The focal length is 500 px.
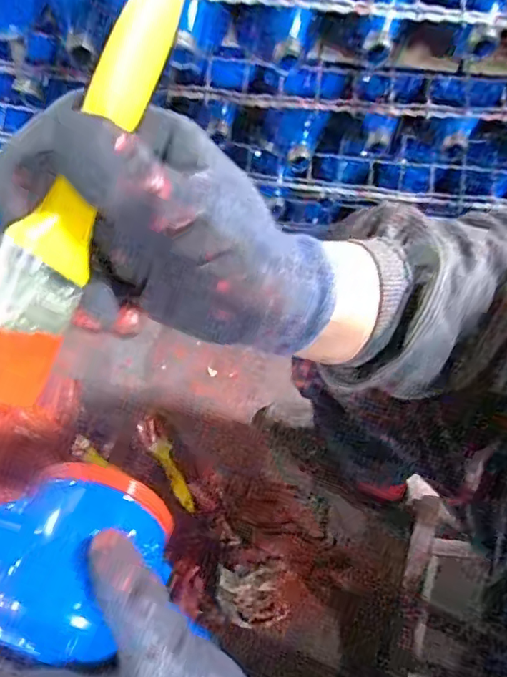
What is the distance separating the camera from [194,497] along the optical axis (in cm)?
71.6

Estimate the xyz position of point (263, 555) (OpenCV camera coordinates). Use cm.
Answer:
(1.5, 32.7, 69.8)

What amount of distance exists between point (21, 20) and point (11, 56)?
34mm

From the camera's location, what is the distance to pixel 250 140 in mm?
672

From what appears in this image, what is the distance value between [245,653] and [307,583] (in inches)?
5.48

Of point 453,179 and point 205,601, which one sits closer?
point 205,601

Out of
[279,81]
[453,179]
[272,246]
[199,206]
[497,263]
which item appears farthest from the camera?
[453,179]

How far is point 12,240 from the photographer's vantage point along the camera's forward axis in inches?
6.91

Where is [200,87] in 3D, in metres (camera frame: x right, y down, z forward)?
(-0.060, -0.224, 0.578)

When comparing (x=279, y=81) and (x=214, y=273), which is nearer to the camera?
(x=214, y=273)

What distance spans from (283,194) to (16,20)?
317 mm

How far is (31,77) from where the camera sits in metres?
0.573

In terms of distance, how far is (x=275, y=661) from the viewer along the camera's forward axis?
60.2 centimetres

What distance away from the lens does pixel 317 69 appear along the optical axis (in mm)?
614

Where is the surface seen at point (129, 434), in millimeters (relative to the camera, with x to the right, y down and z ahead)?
(-186, 148, 720)

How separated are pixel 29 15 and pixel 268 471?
588 millimetres

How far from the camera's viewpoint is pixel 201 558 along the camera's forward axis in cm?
67.3

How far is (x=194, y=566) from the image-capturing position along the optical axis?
0.661 metres

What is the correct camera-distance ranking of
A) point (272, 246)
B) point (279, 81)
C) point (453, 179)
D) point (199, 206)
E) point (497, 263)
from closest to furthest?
point (199, 206)
point (272, 246)
point (497, 263)
point (279, 81)
point (453, 179)

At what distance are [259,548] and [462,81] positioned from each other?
0.586 meters

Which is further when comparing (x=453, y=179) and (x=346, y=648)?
(x=453, y=179)

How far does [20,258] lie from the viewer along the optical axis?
0.176 metres

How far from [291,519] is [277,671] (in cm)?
22.2
